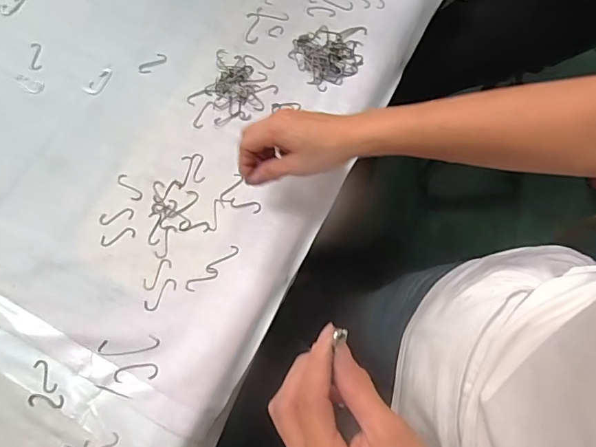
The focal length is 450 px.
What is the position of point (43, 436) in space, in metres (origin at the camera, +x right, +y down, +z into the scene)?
(-0.246, 0.206, 0.433)

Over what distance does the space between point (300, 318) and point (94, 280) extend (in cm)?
80.9

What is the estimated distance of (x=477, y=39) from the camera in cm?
71.1

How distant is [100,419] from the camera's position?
0.440 meters

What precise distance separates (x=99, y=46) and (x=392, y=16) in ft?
1.234

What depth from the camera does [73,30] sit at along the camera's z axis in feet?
1.882

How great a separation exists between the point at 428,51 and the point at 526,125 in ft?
1.419

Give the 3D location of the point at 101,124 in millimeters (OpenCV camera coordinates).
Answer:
(-233, -117, 532)

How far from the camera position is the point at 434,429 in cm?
36.5

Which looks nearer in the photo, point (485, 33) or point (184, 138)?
point (184, 138)

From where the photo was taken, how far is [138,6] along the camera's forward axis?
586 mm

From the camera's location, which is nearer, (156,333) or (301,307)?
(156,333)

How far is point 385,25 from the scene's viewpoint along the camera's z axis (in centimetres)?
58.5

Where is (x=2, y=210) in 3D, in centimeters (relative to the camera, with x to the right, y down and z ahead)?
(-32.9, -1.4, 49.7)

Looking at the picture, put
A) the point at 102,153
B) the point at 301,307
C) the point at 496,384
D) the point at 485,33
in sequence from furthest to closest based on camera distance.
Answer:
the point at 301,307, the point at 485,33, the point at 102,153, the point at 496,384

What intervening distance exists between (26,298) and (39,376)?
0.269ft

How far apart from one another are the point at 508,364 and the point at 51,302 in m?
0.434

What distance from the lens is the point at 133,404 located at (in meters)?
0.443

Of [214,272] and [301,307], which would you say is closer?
[214,272]

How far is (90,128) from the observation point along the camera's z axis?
52.9 centimetres

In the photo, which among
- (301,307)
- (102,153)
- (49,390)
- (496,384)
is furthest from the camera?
(301,307)

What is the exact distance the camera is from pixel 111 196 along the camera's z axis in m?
0.508

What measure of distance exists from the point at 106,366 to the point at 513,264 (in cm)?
40.4
